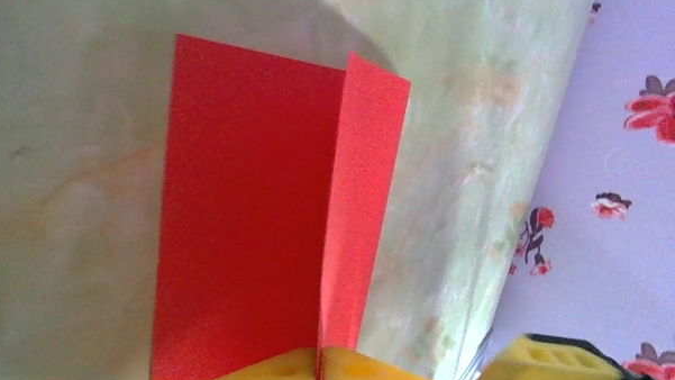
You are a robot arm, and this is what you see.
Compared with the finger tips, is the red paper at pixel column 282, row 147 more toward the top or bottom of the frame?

The red paper at pixel column 282, row 147 is nearer the top of the frame than the finger tips.

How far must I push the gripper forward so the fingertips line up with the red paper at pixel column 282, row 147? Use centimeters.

The red paper at pixel column 282, row 147 is 1.9 cm ahead.

